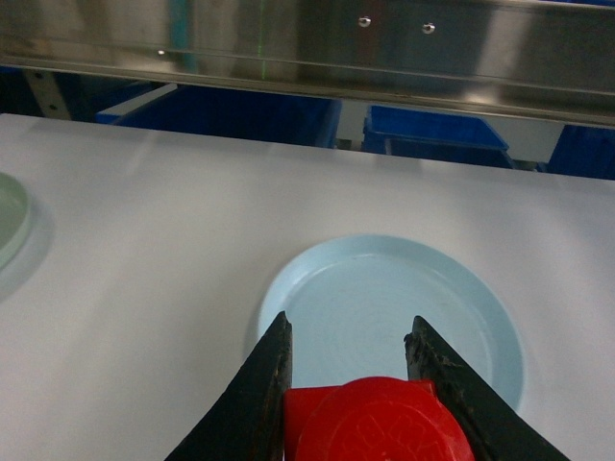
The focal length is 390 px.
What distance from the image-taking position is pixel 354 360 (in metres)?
0.27

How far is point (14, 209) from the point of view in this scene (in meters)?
0.34

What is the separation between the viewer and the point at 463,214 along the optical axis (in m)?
0.40

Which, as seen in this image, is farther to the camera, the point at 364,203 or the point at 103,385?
the point at 364,203

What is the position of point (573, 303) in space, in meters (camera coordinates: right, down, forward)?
(0.222, 0.055, 0.324)

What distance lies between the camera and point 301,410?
7.5cm

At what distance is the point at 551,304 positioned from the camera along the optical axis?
0.32 meters

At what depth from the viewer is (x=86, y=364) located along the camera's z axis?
0.26 metres

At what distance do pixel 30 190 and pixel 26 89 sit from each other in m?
0.37

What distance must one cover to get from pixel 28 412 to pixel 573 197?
538 millimetres

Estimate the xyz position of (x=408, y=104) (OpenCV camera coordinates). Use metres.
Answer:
(0.100, -0.141, 0.400)

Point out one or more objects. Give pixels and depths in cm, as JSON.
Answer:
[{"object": "red block", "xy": [380, 424], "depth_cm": 6.0}, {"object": "pale blue plate", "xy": [393, 307], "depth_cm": 30.1}]

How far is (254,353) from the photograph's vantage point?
0.08 metres

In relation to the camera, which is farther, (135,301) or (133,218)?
(133,218)

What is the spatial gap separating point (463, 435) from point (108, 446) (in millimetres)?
235

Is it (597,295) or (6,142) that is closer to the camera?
(597,295)

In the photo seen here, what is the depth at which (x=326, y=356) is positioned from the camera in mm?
268

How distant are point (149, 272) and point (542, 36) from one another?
1.294 ft
